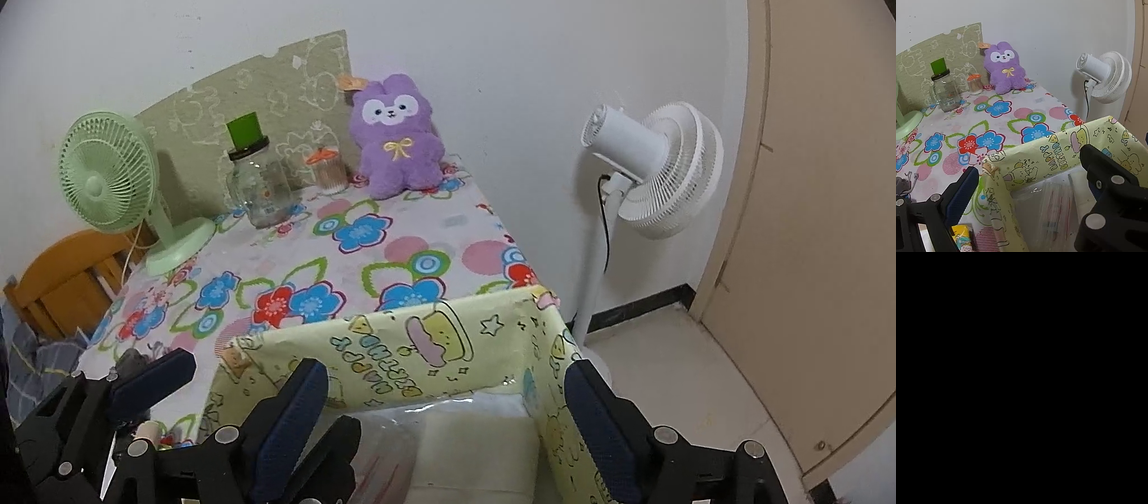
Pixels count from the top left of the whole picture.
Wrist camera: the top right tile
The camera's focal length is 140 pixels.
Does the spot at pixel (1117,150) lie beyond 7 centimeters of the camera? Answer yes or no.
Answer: yes
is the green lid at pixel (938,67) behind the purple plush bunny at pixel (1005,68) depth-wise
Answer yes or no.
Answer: no
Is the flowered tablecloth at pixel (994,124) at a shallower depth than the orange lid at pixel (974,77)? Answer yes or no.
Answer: yes
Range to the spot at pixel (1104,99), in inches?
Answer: About 23.5 inches.
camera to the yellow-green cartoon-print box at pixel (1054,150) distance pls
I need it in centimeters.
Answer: The depth is 18.0 centimeters.
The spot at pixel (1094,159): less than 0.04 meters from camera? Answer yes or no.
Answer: no
